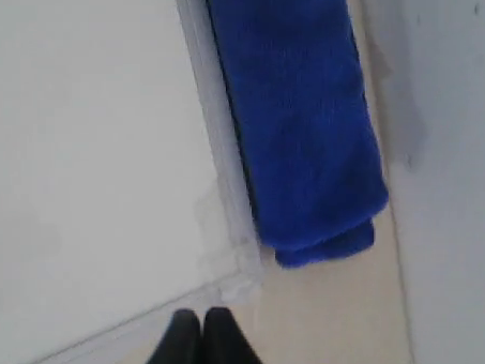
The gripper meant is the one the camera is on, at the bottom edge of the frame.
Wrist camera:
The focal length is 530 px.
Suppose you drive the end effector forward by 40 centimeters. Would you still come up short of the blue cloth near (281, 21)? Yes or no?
no
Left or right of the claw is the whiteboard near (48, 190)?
left
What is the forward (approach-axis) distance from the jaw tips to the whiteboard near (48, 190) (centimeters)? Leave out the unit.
11.0
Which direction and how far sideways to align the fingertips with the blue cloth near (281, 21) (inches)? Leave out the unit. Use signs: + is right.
1.4
